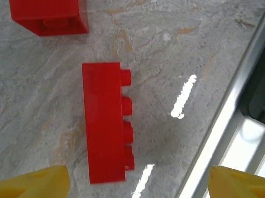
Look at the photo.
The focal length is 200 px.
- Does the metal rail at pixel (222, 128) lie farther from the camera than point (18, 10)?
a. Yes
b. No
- a.
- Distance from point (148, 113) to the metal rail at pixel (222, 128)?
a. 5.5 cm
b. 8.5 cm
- a.
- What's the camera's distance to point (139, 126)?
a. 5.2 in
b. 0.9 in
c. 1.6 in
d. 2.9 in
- a.
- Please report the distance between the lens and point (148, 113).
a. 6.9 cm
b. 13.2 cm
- b.
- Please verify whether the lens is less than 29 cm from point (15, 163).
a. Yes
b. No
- a.
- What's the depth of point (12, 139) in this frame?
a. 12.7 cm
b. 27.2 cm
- a.
